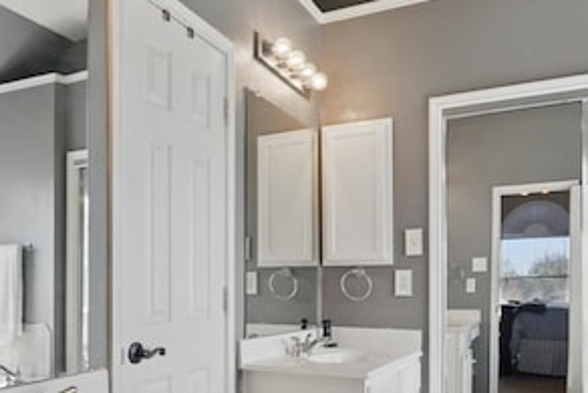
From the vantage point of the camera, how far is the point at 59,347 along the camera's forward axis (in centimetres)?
147

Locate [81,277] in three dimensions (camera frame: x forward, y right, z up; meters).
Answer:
(1.58, -0.60, -0.23)

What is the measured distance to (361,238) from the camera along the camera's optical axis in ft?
10.4

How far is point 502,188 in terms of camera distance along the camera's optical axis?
10.2 ft

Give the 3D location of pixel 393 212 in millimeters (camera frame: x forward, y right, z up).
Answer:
(3170, 520, -105)

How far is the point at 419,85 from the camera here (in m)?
3.25

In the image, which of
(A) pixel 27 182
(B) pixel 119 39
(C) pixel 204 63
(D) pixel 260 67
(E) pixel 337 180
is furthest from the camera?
(E) pixel 337 180

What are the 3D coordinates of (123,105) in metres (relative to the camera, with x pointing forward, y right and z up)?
(1.80, -0.53, 0.27)

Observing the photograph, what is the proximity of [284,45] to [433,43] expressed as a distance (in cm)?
86

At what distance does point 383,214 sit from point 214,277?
4.07 feet

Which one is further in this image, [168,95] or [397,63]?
[397,63]

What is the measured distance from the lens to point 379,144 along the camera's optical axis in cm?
324

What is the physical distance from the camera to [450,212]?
123 inches

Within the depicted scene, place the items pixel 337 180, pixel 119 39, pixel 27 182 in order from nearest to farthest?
pixel 27 182 → pixel 119 39 → pixel 337 180

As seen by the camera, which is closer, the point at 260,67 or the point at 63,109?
the point at 63,109

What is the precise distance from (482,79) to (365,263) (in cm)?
109

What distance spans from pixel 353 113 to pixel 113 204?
191 cm

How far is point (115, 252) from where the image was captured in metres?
1.69

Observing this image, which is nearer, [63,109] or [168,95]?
[63,109]

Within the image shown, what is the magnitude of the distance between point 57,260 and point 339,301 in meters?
1.97

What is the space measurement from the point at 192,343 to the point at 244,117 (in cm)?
103

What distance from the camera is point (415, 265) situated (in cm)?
308

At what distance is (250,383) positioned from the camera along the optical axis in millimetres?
2355
